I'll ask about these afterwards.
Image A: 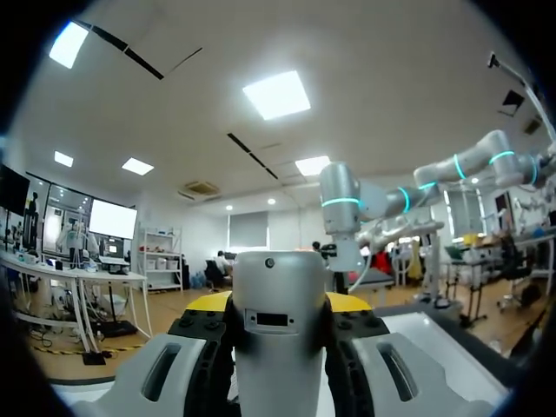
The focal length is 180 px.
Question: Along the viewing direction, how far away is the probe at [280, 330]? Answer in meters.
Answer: The distance between the lens and the probe at [280, 330] is 0.07 m.

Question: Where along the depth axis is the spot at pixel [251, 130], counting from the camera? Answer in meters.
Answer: The camera is separated from the spot at pixel [251, 130] by 2.34 m.

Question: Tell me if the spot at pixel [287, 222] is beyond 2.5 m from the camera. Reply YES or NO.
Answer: YES

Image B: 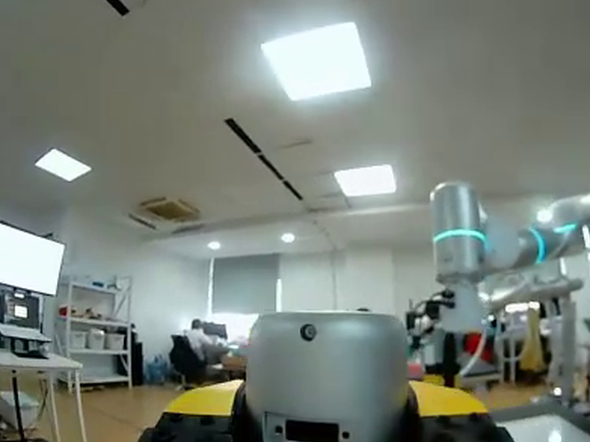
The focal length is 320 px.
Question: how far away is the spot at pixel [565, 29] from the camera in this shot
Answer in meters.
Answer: From the viewpoint of this photo, the spot at pixel [565, 29] is 1.23 m away.

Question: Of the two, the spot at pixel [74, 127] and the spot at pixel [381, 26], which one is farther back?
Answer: In this photo, of the spot at pixel [74, 127] and the spot at pixel [381, 26], the more distant one is the spot at pixel [74, 127].

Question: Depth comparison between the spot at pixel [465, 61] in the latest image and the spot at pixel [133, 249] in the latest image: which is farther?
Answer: Of the spot at pixel [465, 61] in the latest image and the spot at pixel [133, 249] in the latest image, the one with the larger depth is the spot at pixel [133, 249] in the latest image.

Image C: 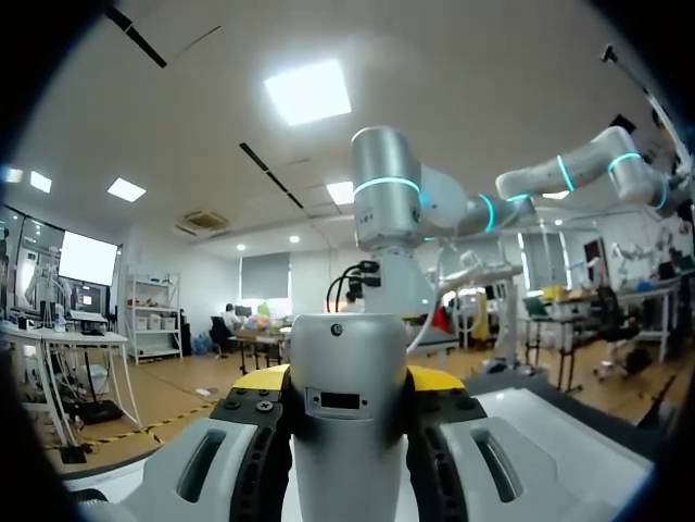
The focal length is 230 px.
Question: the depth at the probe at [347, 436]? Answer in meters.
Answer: The depth at the probe at [347, 436] is 0.07 m.

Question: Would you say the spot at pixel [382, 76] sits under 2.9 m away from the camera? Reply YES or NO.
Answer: YES

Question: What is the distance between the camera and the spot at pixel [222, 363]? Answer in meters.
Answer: Measured from the camera, the spot at pixel [222, 363] is 3.48 m away.

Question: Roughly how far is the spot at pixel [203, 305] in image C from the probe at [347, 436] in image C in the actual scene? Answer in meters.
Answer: The Euclidean distance from the spot at pixel [203, 305] in image C to the probe at [347, 436] in image C measures 5.54 m.

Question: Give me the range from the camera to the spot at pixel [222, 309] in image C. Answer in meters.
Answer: The spot at pixel [222, 309] in image C is at a depth of 4.87 m.

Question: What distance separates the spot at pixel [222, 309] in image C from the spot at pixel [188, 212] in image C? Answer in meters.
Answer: The straight-line distance between the spot at pixel [222, 309] in image C and the spot at pixel [188, 212] in image C is 2.64 m.

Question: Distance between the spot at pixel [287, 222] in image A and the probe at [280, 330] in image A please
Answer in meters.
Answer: Going straight from the spot at pixel [287, 222] in image A to the probe at [280, 330] in image A covers 5.15 m.

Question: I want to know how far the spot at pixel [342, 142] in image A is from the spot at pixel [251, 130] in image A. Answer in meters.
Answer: As the crow flies, the spot at pixel [342, 142] in image A to the spot at pixel [251, 130] in image A is 1.40 m.

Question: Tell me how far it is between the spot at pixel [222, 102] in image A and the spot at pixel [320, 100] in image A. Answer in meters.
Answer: The 3D distance between the spot at pixel [222, 102] in image A and the spot at pixel [320, 100] in image A comes to 1.13 m.

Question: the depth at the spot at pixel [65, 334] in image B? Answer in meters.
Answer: The spot at pixel [65, 334] in image B sits 3.29 m from the camera.

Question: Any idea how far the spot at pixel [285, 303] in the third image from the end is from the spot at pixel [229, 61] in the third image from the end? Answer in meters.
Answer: distance from the spot at pixel [285, 303] in the third image from the end to the spot at pixel [229, 61] in the third image from the end is roughly 1.96 m

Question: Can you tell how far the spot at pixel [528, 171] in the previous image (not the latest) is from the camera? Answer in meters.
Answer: The estimated depth of the spot at pixel [528, 171] in the previous image (not the latest) from the camera is 2.92 m.

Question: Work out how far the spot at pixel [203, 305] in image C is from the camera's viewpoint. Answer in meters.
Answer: The depth at the spot at pixel [203, 305] in image C is 4.39 m.

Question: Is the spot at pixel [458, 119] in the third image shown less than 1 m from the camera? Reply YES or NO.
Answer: NO

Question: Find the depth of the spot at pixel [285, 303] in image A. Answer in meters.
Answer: Relative to the camera, the spot at pixel [285, 303] in image A sits at a depth of 0.07 m.

